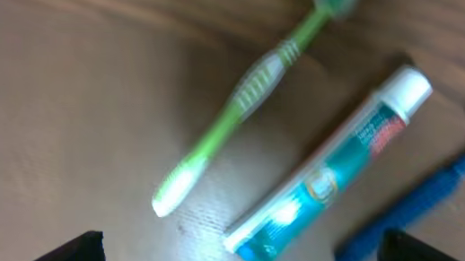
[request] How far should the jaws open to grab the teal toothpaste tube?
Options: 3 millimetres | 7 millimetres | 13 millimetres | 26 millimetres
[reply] 26 millimetres
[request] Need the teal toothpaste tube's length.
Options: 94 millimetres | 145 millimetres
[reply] 145 millimetres
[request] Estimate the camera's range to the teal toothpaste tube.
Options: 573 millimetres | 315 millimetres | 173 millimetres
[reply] 173 millimetres
